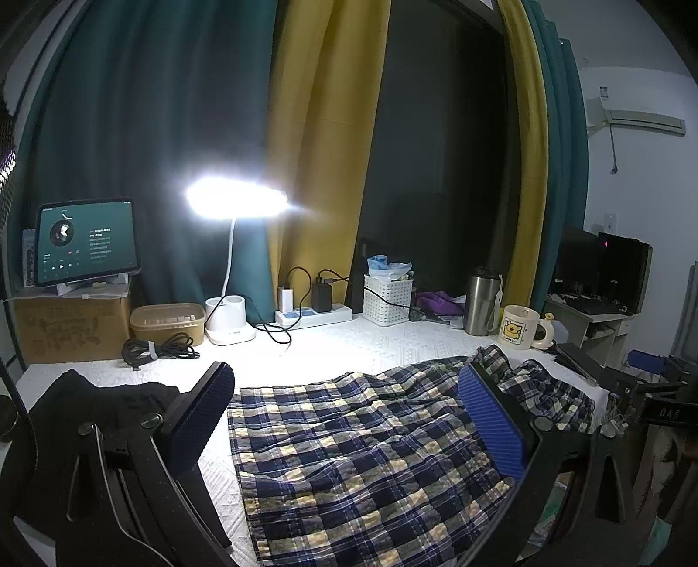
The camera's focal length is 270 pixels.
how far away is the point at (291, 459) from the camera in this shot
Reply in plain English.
25.4 cm, roughly.
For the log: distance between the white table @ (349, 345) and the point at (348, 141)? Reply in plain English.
Around 45.4 cm, point to point.
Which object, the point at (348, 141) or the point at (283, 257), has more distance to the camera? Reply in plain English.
The point at (283, 257) sits farther back.
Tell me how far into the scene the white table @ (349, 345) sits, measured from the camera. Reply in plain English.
Depth: 55.7 cm.
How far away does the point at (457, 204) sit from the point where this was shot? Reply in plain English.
Close to 87.7 cm.
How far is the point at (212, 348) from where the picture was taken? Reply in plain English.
It's 46.9 cm away.
